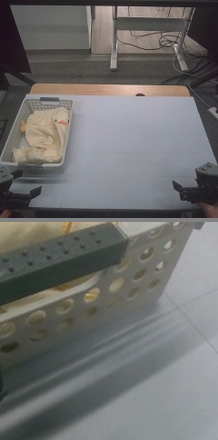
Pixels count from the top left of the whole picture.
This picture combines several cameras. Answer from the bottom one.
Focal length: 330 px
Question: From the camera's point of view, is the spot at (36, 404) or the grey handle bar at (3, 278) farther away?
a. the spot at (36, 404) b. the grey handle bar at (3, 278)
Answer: a

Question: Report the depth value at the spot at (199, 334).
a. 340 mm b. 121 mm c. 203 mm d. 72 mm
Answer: c

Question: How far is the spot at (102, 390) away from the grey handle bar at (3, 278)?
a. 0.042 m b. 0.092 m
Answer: b

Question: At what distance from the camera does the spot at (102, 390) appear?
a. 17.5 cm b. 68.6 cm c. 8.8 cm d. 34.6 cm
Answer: a

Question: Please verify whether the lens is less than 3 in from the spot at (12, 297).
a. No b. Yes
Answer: a

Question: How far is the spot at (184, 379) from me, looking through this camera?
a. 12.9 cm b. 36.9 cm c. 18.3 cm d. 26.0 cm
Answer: c

